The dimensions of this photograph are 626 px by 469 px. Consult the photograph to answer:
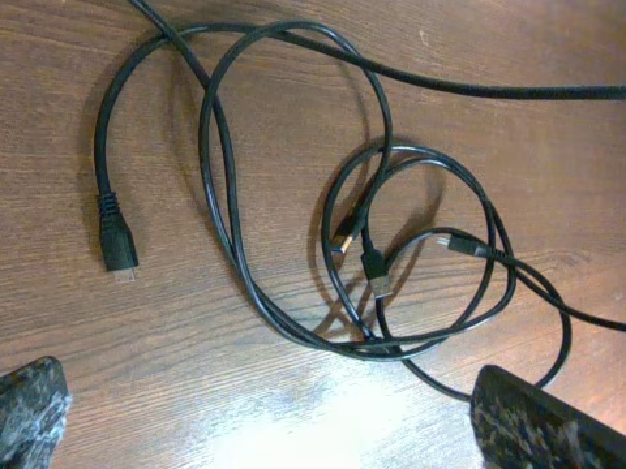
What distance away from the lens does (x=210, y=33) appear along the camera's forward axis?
0.243 metres

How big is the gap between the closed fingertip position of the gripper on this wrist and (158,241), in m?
0.153

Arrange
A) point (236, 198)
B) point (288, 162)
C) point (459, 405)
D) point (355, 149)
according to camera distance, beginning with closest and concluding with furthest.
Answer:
point (236, 198) → point (288, 162) → point (355, 149) → point (459, 405)

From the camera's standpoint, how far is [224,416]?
25.1cm

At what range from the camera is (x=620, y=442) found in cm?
6.7

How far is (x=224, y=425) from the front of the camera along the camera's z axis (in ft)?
0.822

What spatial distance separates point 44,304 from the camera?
19.1 centimetres

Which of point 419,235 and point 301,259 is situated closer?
point 301,259

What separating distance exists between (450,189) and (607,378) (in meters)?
0.440

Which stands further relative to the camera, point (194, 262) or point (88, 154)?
point (194, 262)

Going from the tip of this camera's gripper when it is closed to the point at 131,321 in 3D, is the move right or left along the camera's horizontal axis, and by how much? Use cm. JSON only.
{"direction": "left", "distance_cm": 8.7}

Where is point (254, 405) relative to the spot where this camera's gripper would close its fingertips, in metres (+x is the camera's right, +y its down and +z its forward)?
(-0.028, 0.074, 0.169)

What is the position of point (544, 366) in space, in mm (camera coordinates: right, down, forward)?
(264, 152, 505)

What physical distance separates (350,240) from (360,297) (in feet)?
0.150

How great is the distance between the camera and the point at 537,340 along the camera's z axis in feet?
1.618

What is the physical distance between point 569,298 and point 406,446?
0.316 metres

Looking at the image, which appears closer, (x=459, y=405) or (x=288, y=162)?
(x=288, y=162)

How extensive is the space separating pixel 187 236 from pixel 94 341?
73 millimetres

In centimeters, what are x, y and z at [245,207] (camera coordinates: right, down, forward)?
(-4.2, -1.6, 25.8)

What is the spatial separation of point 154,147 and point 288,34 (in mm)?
120

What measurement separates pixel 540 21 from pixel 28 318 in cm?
56.4

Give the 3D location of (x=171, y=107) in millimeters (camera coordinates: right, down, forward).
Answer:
(-79, -70, 229)

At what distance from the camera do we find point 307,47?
286mm

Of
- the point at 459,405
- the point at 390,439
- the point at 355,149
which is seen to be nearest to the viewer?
the point at 355,149

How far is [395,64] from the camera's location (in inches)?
13.49

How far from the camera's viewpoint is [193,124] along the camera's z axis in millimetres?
237

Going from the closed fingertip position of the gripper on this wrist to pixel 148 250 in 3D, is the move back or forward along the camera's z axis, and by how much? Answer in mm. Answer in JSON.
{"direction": "forward", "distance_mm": 127}
